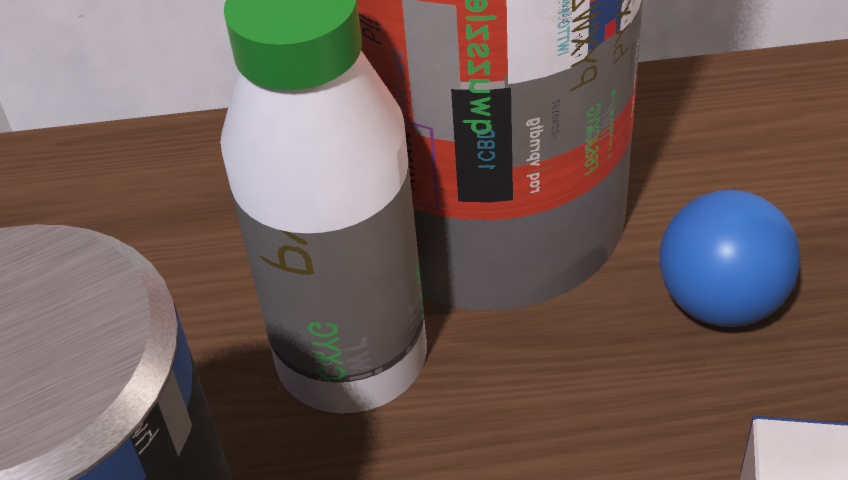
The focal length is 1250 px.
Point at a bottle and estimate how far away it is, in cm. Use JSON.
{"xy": [324, 203], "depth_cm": 29.7}
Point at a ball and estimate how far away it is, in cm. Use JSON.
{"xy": [729, 258], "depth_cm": 34.4}
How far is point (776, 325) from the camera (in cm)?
37.1
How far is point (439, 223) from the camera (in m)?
0.357
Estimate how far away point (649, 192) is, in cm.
41.1
